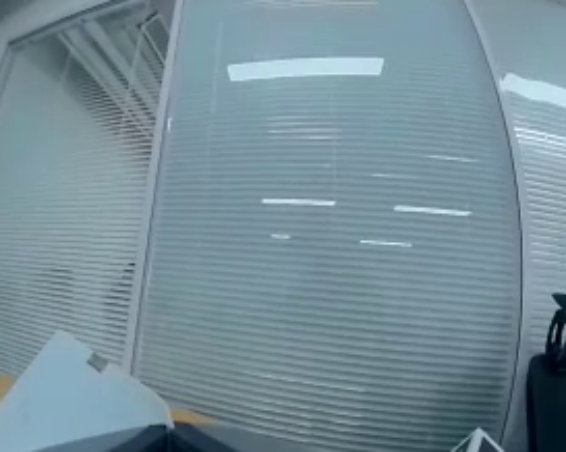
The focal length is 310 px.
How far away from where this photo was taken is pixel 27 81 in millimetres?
1150

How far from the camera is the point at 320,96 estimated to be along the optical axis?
100.7 centimetres

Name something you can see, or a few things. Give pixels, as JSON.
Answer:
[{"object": "pale sheet", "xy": [63, 394]}]

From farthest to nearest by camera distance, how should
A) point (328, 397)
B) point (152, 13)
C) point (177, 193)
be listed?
point (152, 13)
point (177, 193)
point (328, 397)

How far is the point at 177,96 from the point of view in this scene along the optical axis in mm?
1033

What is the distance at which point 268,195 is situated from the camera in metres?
0.927

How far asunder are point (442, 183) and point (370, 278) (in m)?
0.348

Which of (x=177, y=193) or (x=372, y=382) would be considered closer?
(x=372, y=382)

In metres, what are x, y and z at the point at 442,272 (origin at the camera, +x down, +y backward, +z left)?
(0.113, -0.857, -0.432)

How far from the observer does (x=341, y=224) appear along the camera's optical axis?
0.899 meters

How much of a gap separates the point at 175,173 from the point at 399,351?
82.5 cm

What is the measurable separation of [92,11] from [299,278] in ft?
5.150

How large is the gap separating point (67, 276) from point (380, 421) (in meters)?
1.060

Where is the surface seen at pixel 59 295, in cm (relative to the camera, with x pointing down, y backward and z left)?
(22.7, -85.4, 74.9)

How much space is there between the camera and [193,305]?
2.777 feet

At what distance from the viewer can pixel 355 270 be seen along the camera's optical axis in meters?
0.865

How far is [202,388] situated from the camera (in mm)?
780

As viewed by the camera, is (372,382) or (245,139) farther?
(245,139)
